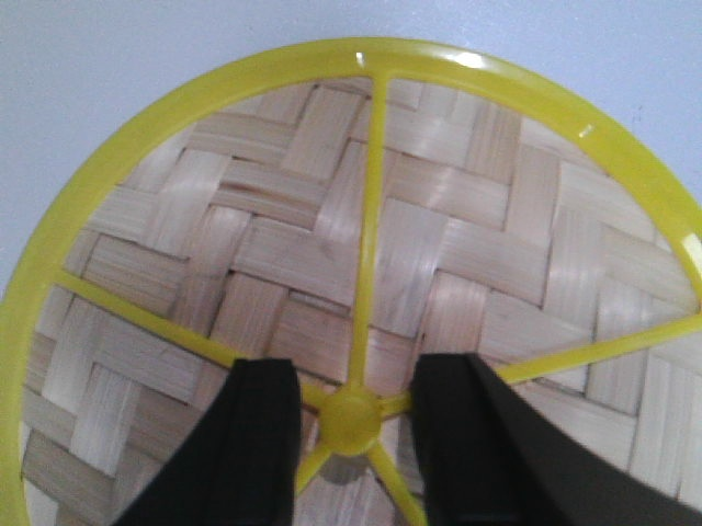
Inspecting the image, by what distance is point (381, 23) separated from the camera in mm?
317

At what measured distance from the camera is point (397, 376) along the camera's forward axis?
131 millimetres

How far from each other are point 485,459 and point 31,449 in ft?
0.395

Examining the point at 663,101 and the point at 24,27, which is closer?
the point at 663,101

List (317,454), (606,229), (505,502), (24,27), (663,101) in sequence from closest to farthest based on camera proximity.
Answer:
1. (505,502)
2. (317,454)
3. (606,229)
4. (663,101)
5. (24,27)

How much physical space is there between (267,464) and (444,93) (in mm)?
118

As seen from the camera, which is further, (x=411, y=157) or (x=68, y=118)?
(x=68, y=118)

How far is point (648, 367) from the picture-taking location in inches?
5.49

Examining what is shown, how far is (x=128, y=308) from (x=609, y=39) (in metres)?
0.297

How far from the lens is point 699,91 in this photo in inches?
11.89

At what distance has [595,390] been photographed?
0.448 ft

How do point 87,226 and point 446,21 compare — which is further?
point 446,21

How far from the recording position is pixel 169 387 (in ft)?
0.446

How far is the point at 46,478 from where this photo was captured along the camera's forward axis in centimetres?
13.9

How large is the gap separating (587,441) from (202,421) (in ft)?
0.310

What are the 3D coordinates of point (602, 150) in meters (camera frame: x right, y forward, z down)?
(0.074, 0.159, -0.029)

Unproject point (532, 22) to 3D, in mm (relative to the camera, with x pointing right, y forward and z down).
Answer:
(106, 313, -131)

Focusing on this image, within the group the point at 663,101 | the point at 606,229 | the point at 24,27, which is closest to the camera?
the point at 606,229

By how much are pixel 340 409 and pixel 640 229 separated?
0.320ft

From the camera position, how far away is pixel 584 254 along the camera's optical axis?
146 millimetres

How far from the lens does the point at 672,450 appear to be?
135mm

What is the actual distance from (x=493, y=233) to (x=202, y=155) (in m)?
0.085

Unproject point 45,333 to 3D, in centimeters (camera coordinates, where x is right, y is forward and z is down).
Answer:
(-8.3, 15.0, 2.3)
